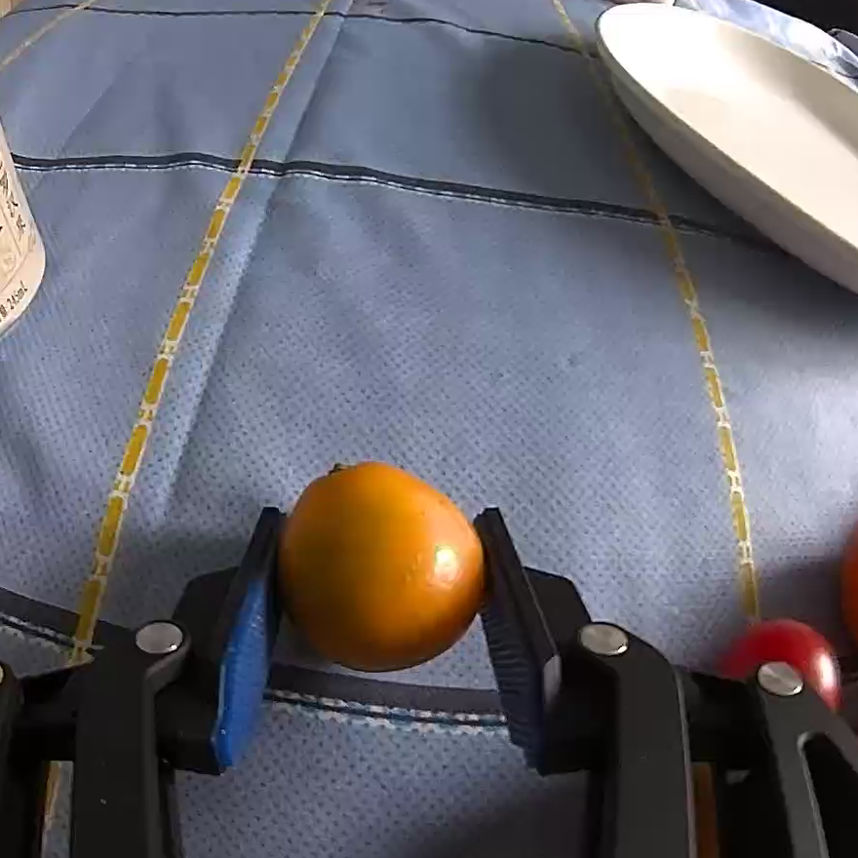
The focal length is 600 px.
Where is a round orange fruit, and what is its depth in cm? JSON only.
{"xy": [379, 557], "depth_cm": 9.5}
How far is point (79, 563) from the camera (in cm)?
12.1
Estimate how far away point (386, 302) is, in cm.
17.2
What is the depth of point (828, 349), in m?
0.18
